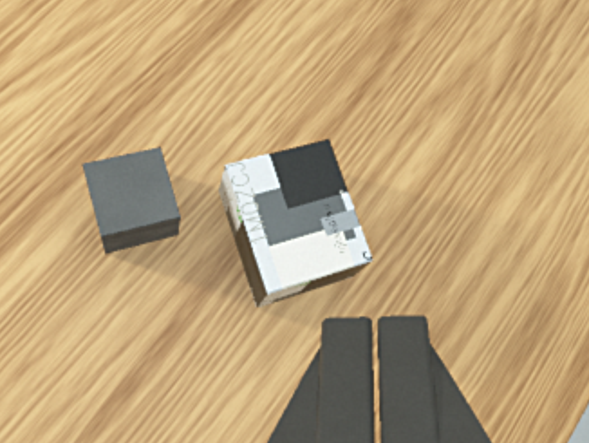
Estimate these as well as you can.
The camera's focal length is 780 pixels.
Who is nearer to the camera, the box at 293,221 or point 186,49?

the box at 293,221

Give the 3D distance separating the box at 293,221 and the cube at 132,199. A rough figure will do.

3 inches

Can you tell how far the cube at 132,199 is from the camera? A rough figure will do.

14 inches

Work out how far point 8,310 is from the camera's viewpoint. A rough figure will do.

14 inches

